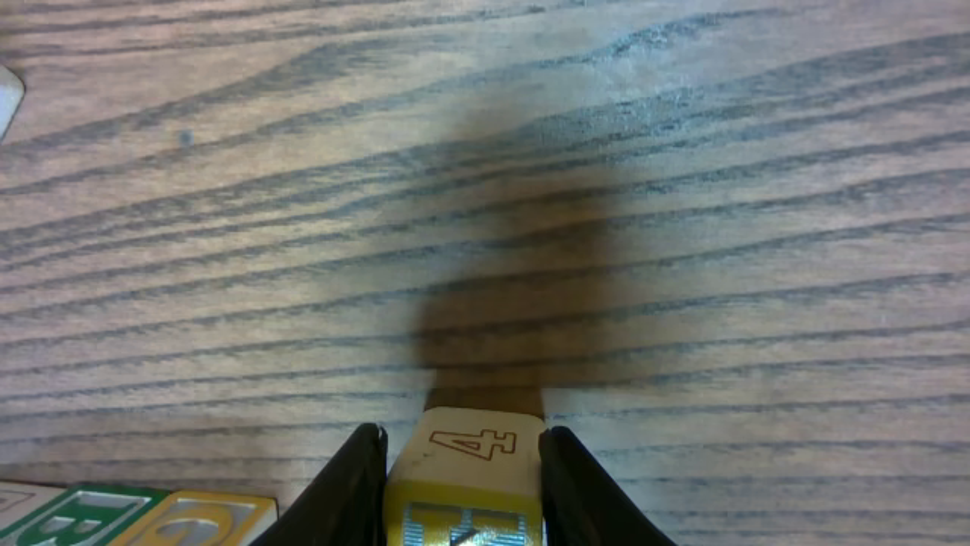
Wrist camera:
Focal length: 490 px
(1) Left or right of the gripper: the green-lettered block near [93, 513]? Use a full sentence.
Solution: In the photo, the green-lettered block near [93, 513] is found to the left of the gripper.
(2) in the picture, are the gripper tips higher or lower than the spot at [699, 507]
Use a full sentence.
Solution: In the picture, the gripper tips appear higher than the spot at [699, 507].
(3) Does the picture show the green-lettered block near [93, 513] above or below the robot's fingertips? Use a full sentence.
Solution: The green-lettered block near [93, 513] appears below the robot's fingertips in the picture.
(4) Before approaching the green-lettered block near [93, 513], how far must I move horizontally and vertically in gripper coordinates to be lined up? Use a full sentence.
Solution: The in-plane displacement from the gripper axis to the green-lettered block near [93, 513] amounts to 9.8 cm to the left and 3.6 cm down.
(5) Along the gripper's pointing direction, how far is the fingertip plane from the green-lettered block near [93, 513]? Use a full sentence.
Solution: Measured along the approach axis, the fingertips are short of the green-lettered block near [93, 513] by 1.4 cm.
